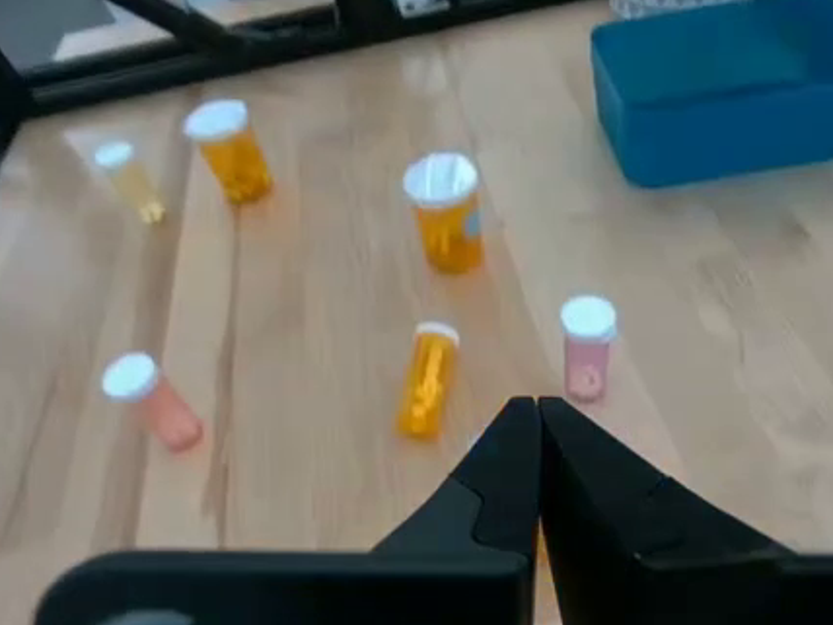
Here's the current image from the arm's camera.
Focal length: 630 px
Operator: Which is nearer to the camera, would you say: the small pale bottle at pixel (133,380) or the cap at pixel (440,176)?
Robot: Looks like the small pale bottle.
